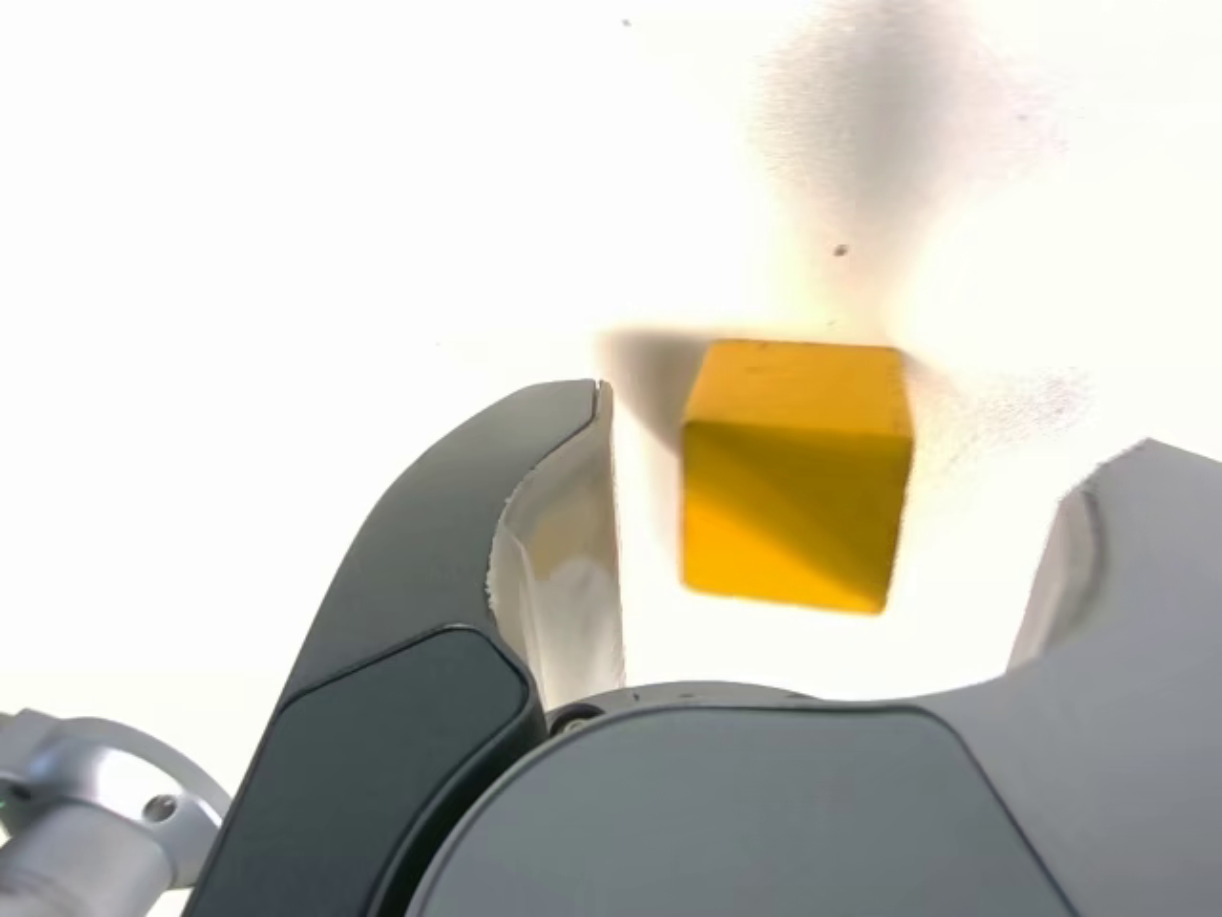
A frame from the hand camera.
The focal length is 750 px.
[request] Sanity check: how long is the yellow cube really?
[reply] 2 in
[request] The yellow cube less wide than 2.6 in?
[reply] yes
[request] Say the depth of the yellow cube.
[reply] 5 in
